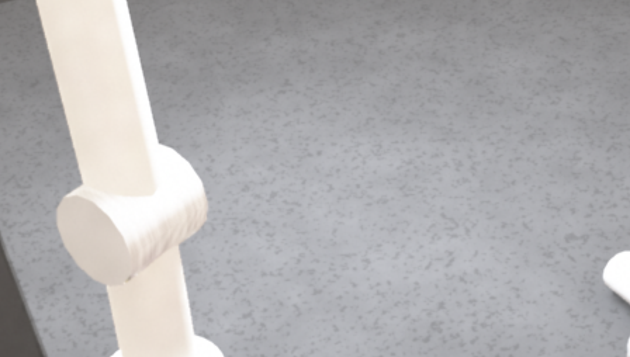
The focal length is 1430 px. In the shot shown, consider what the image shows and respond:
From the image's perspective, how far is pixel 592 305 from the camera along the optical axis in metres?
0.855

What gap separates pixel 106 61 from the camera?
0.671 m

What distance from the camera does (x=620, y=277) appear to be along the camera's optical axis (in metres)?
0.843

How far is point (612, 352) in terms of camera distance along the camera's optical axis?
817mm

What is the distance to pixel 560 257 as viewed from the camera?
900mm

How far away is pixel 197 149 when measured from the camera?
3.474 feet

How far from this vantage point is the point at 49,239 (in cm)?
97.1

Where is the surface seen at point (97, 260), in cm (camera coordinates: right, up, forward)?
(-11.0, -4.2, 72.0)

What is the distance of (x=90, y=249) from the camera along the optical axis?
2.359 ft

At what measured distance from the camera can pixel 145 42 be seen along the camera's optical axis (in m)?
1.226

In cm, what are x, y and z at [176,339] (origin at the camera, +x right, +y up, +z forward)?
(-7.4, -8.6, 75.7)

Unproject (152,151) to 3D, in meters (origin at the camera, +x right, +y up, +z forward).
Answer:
(-0.081, 0.014, 0.707)
